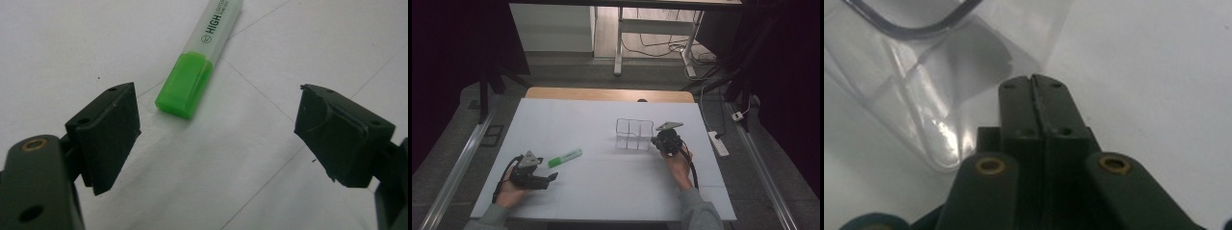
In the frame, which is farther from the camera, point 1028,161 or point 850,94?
point 850,94

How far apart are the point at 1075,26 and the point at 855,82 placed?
9.4 centimetres

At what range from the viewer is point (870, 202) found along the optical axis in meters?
0.12

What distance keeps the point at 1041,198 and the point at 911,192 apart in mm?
63

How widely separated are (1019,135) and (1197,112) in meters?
0.10

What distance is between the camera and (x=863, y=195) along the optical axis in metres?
0.12

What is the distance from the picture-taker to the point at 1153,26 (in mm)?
167

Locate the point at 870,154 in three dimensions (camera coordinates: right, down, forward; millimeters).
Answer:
(-56, 14, 128)

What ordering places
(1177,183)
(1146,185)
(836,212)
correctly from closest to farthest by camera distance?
(1146,185)
(836,212)
(1177,183)

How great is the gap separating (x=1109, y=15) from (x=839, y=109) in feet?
0.39

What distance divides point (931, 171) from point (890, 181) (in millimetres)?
17

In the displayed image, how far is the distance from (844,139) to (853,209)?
0.03 meters

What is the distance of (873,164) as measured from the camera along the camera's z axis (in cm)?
12.7

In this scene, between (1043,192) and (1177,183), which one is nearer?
(1043,192)

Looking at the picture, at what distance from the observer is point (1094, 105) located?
14.8cm

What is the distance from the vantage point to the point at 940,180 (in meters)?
0.12

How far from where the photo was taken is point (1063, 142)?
3.08 inches

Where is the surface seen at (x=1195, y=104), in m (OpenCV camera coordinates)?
(0.067, -0.005, 0.155)

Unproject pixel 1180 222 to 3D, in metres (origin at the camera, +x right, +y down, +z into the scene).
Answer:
(0.023, 0.016, 0.060)

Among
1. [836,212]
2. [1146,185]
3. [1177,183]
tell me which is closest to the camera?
[1146,185]

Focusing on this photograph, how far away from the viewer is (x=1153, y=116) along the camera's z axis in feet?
0.49

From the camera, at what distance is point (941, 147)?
117 mm
